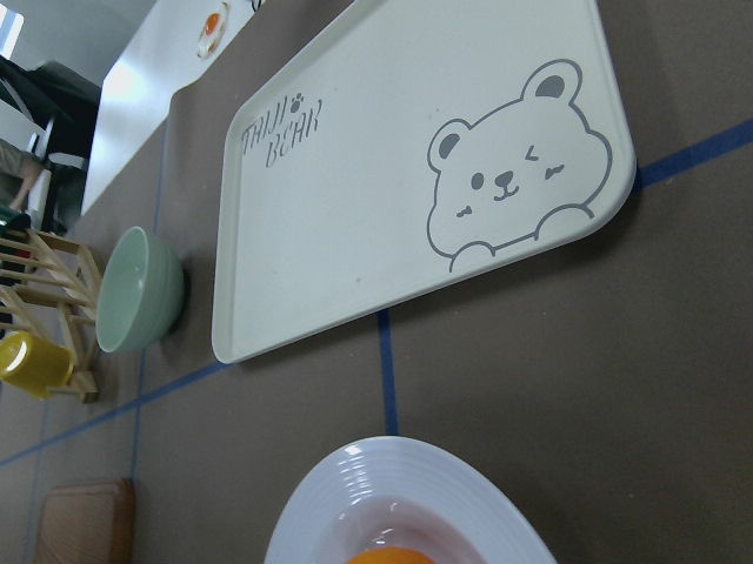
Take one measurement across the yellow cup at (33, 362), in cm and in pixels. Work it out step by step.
Real span ≈ 6.5 cm
Edge pixels: (22, 388), (43, 340)
Apparent span = √((43 - 22)² + (388 - 340)²) = 52 px
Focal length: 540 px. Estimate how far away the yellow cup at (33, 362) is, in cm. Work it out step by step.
Distance = focal length × real span / apparent span = 540 × 6.5 / 52 = 67.5 cm
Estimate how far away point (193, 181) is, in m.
0.64
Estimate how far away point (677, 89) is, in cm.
24.8
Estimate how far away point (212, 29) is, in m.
1.01
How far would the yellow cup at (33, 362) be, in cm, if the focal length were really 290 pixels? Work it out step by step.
Distance = focal length × real span / apparent span = 290 × 6.5 / 52 = 36.2 cm
